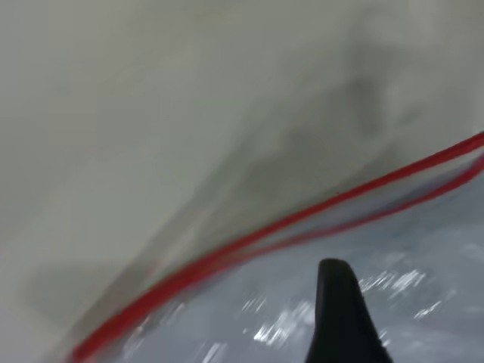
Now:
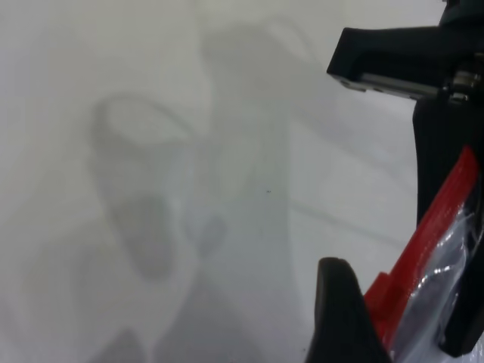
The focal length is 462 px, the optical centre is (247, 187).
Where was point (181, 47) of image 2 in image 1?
out of view
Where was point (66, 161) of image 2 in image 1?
[322, 58]
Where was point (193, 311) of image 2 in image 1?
[380, 164]
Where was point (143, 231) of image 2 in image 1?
[359, 109]
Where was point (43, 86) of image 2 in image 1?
[316, 10]
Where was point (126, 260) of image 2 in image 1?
[346, 124]
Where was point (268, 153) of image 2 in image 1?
[458, 76]
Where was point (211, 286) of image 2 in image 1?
[395, 154]
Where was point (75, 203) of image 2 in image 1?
[323, 84]
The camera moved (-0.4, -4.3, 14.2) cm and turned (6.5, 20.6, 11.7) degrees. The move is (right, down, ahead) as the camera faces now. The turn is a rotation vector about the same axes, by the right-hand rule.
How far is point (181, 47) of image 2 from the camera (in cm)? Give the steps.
Same point in image 1: out of view, so can't triangulate
Depth by eye ≈ 28.1 cm
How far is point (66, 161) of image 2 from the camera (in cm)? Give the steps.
Same point in image 1: (322, 58)
Lens distortion: small
Without the rotation = (322, 58) rotated by (-6.5, -20.6, -11.7) degrees = (133, 116)
Disparity in x = 133 - 66 = 67 px
Pixels from centre = 133 - 247 = -114 px
Depth = (focal length * move right - pixels from centre * move ahead) / disparity = (462 * (-0.4) - (-114) * 14.2) / 67 = (-184.8 - (-1618.8)) / 67 = 1434 / 67 = 21.4 cm
